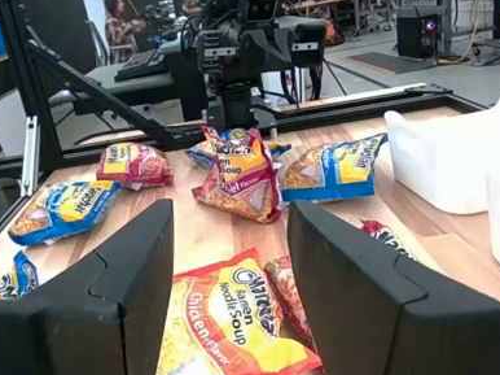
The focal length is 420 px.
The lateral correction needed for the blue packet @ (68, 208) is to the left.
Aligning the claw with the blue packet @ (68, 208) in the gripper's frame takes 17 centimeters left and 20 centimeters down.
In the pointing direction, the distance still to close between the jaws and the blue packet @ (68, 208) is 36 centimeters.
